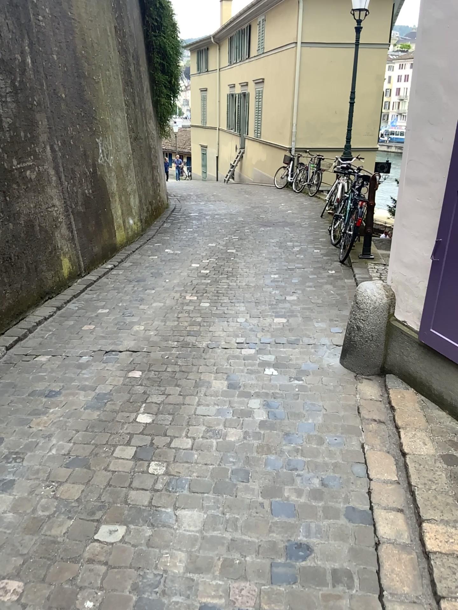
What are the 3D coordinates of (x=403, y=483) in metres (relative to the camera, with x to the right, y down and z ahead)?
(0.75, 0.79, 2.18)

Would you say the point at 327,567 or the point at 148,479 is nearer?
the point at 327,567

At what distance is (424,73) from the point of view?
8.57 ft

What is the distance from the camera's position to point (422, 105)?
2.66 m

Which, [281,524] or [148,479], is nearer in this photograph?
[281,524]

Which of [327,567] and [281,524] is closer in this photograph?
[327,567]

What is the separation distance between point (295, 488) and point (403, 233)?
4.99ft

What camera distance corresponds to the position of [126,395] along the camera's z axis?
295 cm

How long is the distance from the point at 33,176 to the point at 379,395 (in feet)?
10.8

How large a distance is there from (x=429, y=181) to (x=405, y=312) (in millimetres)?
743

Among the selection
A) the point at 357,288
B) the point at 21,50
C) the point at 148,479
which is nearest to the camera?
the point at 148,479

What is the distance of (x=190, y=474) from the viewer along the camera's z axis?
7.45 feet

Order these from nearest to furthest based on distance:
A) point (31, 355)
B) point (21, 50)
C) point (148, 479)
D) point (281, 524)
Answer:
1. point (281, 524)
2. point (148, 479)
3. point (31, 355)
4. point (21, 50)

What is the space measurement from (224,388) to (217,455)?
0.65 m

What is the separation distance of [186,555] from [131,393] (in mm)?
1268

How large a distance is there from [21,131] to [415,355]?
3.47 metres

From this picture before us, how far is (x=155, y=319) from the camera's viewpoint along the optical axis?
163 inches

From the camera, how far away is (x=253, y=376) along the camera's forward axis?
125 inches

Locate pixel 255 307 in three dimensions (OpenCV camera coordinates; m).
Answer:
(0.23, 0.08, 4.38)

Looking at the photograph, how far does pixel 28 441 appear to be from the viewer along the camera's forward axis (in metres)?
2.51

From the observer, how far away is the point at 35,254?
4301mm

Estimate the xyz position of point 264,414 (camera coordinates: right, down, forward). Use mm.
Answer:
(198, 629, 2744)

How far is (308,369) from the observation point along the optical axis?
325cm
